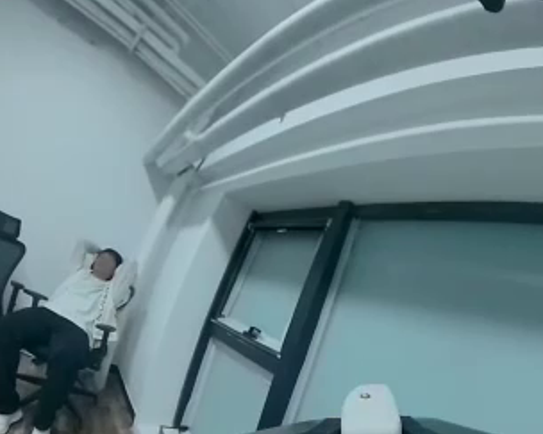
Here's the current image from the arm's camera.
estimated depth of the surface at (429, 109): 91 centimeters
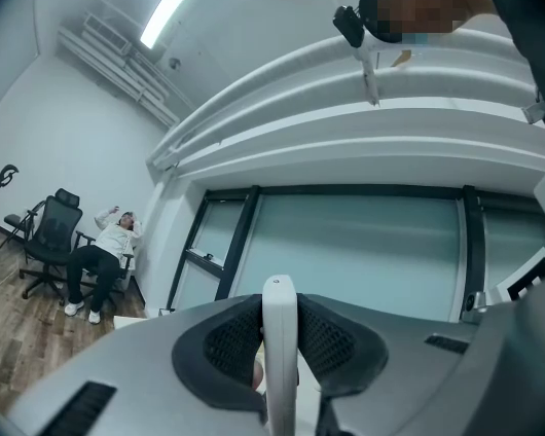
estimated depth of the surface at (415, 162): 60 centimeters
